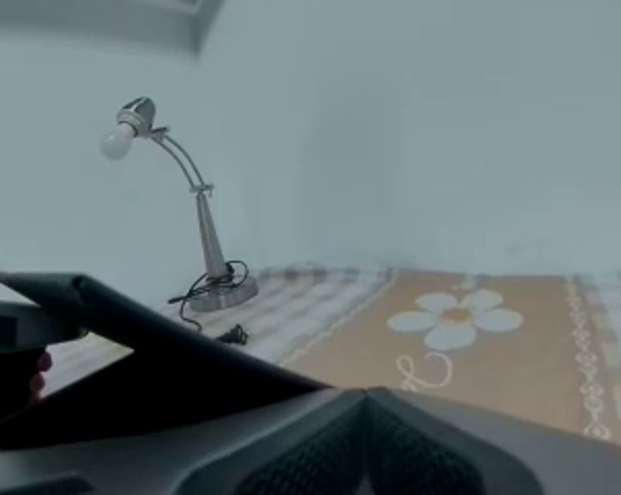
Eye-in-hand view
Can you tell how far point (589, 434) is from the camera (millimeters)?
Somewhere near 142 mm.
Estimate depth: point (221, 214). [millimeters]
Roughly 948 mm.
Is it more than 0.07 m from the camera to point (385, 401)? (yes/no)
yes
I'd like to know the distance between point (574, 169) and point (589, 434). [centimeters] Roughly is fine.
Approximately 41 cm.
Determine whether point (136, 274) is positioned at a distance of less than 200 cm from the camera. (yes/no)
yes
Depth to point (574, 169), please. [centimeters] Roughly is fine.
It's 37 cm away.
